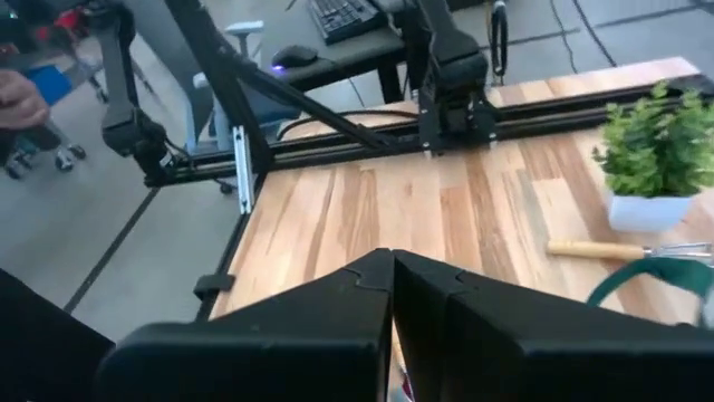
- I want to know how far the spot at pixel (486, 130) is from the spot at pixel (438, 273).
1: 28.0 cm 2: 56.5 cm
- 2
- Kindly provide the distance between the spot at pixel (386, 219) and the spot at pixel (519, 352).
1: 50.1 cm 2: 82.4 cm
- 1
- Could you estimate how much farther the spot at pixel (386, 219) is from the camera than the spot at pixel (438, 273)?
1: 46.3 cm 2: 24.0 cm
- 1
